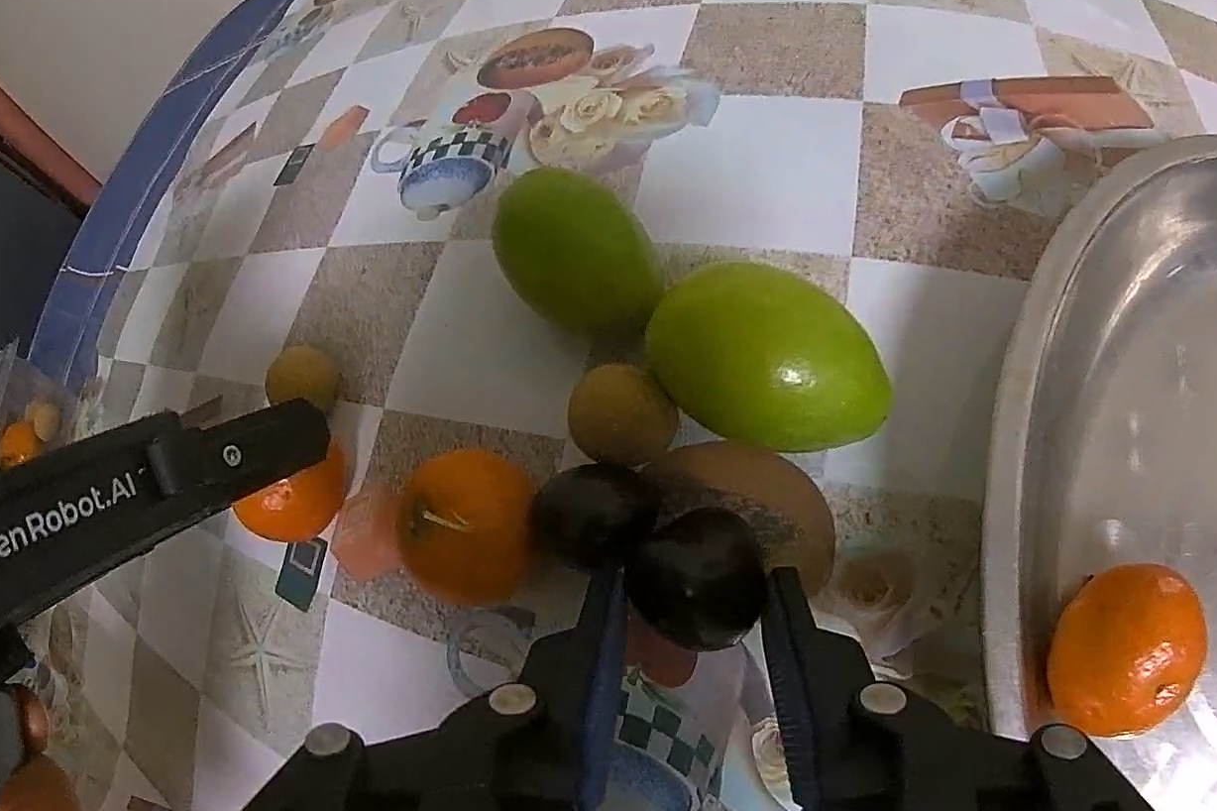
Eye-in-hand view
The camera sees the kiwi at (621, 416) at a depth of 13 centimetres.
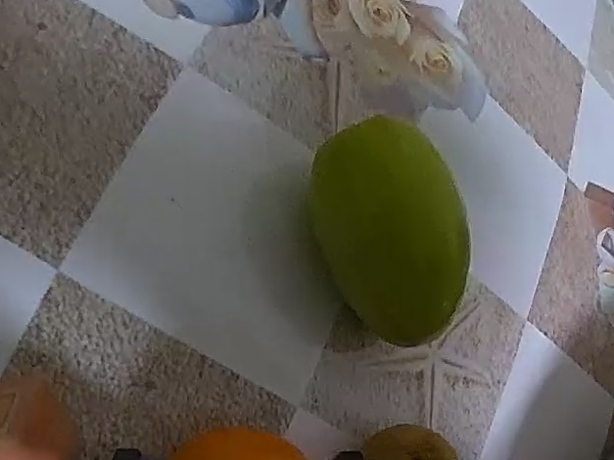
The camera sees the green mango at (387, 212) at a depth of 13 centimetres.
